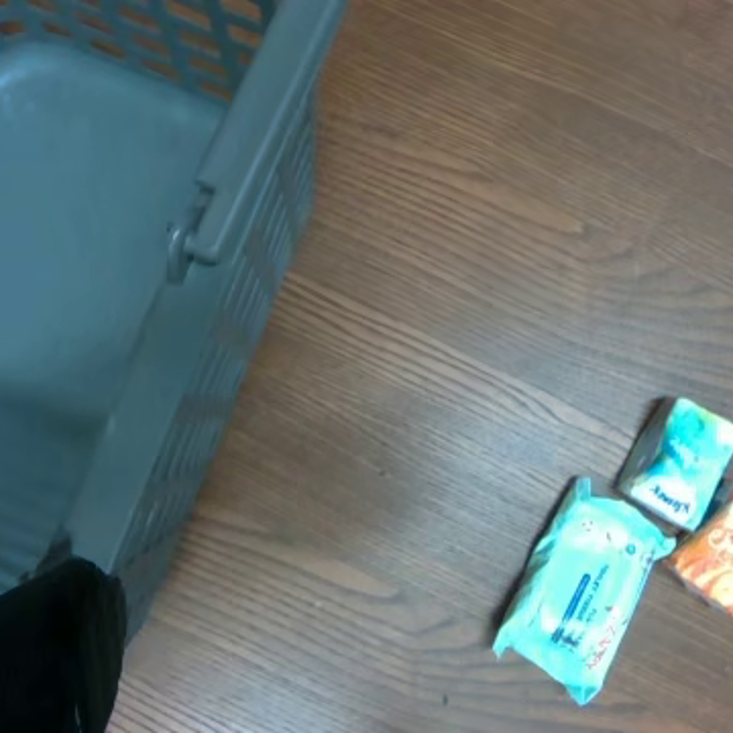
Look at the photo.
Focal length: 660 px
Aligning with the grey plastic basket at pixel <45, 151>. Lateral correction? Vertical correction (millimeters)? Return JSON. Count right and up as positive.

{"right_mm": -249, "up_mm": 12}

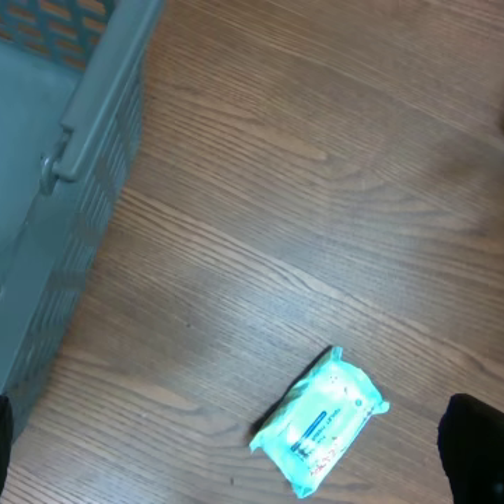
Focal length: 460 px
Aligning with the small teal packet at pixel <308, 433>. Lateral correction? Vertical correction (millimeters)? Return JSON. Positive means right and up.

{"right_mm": 80, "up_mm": -261}

